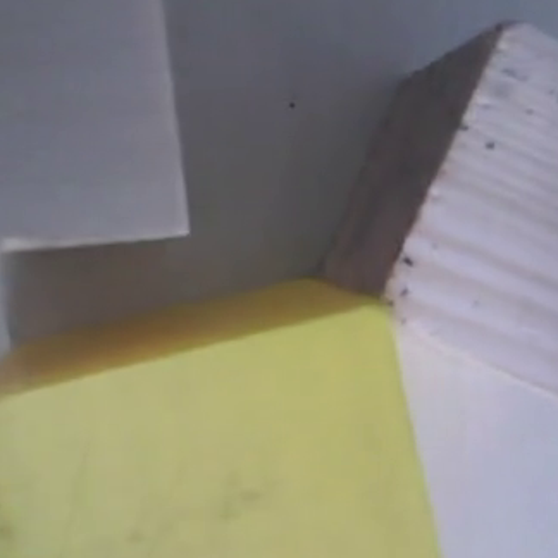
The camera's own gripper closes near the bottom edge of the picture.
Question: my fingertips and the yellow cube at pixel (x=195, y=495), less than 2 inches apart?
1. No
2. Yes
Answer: 2.

